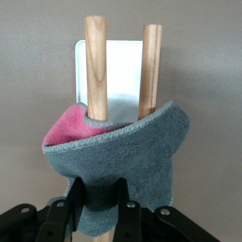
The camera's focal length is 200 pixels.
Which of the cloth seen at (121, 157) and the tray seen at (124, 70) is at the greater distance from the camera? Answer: The more distant is the tray.
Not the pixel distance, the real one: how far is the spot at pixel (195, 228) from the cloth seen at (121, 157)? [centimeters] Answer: Approximately 6.2 cm.
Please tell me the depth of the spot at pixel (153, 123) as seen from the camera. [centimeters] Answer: 14.5 cm.
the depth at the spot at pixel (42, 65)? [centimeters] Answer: I'd estimate 25.6 cm.
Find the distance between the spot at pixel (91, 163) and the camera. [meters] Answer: It's 0.134 m away.
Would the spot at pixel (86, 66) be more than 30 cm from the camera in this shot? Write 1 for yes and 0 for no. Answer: 0
